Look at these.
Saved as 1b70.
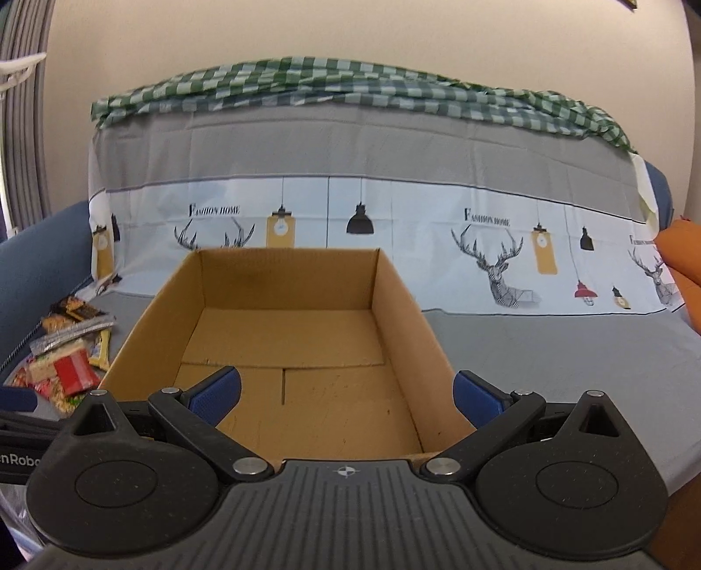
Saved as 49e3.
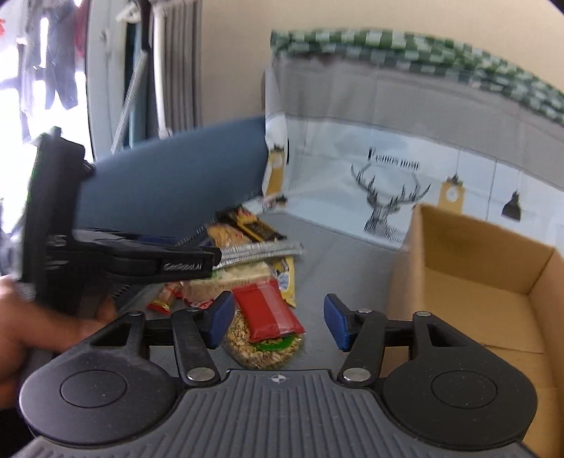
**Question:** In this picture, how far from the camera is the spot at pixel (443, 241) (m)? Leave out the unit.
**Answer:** 0.343

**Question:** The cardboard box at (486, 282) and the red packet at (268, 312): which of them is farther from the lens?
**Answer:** cardboard box

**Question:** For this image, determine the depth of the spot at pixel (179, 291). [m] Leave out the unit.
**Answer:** 0.332

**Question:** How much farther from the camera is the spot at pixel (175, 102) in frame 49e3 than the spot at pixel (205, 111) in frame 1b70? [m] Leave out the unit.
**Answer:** 0.229

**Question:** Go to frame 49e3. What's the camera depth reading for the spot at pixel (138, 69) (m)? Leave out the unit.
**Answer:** 0.570

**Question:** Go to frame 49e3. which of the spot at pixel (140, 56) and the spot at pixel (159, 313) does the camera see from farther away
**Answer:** spot at pixel (140, 56)

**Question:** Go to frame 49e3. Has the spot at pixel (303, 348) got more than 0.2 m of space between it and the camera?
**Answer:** yes

